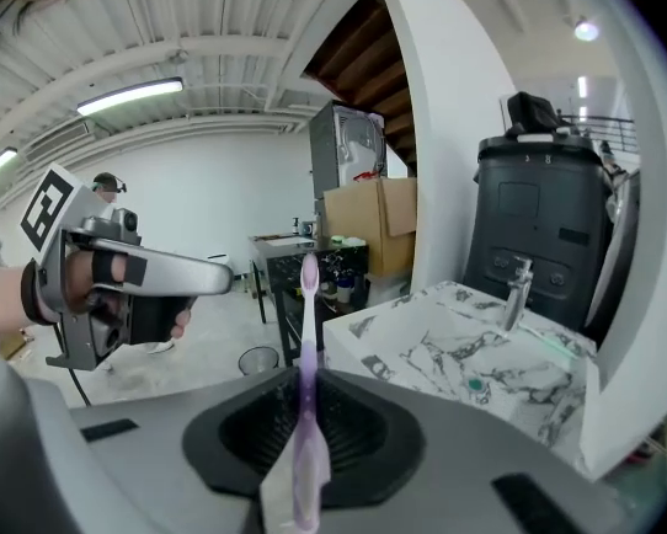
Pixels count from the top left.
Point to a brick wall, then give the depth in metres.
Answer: I don't see any brick wall in this image.
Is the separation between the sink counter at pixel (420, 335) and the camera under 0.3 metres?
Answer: No
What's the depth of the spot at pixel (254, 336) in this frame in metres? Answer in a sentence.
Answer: The spot at pixel (254, 336) lies at roughly 1.51 metres from the camera.
